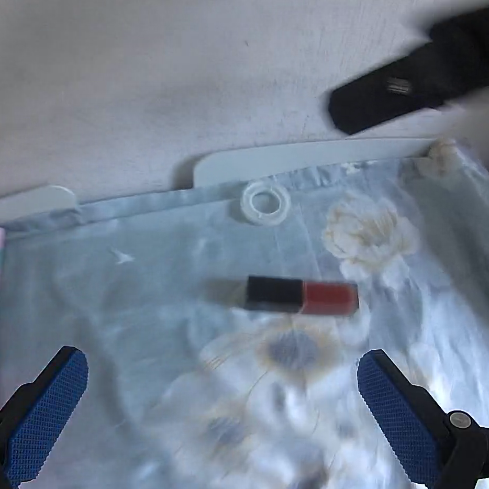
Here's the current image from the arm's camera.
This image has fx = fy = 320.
check: width of the lip gloss bottle < 1cm? True or false?
False

